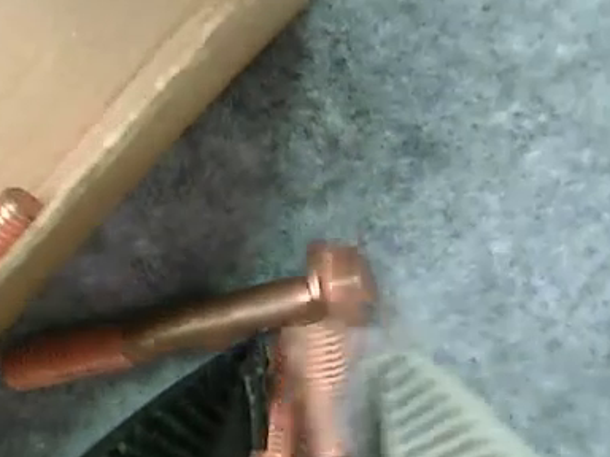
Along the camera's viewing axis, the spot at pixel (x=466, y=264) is 133 mm out.
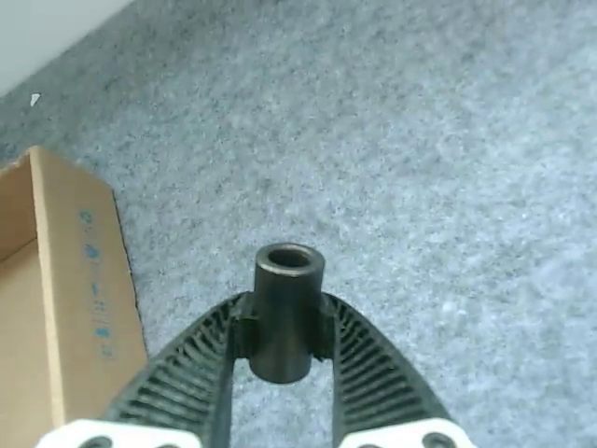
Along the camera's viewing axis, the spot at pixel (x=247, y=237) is 213 mm out.
